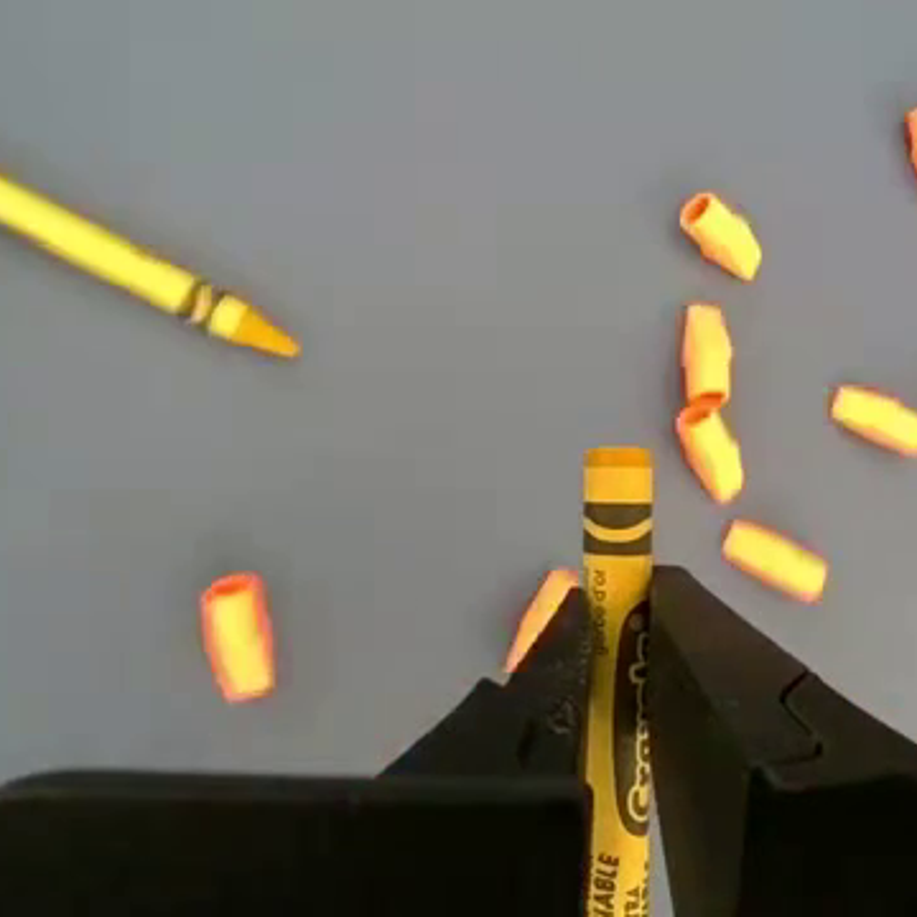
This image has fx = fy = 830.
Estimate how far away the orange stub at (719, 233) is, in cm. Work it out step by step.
Physical size: about 2.4 cm
Opposite edges: (684, 204), (758, 266)
Apparent size = sqrt((758 - 684)^2 + (266 - 204)^2) = 97 px
Distance = focal length * physical size / apparent size = 830 * 2.4 / 97 = 20.5 cm
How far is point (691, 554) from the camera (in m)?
0.203
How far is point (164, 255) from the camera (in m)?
0.168
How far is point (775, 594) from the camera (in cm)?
21.0
